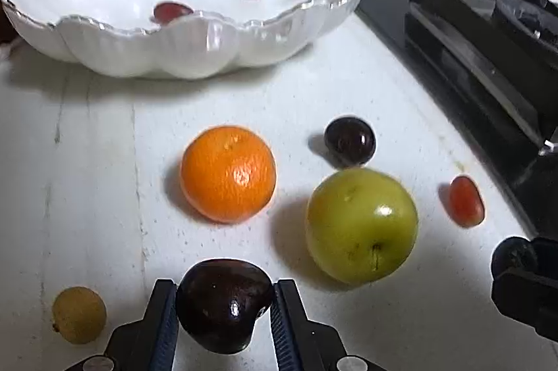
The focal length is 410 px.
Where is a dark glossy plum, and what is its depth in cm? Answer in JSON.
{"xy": [224, 312], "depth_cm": 10.9}
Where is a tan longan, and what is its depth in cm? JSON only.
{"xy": [78, 313], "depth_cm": 14.5}
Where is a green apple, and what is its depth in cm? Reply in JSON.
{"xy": [360, 224], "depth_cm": 14.6}
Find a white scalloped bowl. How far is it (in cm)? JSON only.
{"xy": [123, 49], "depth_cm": 20.3}
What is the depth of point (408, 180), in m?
0.213
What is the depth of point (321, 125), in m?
0.240
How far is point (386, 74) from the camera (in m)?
0.279
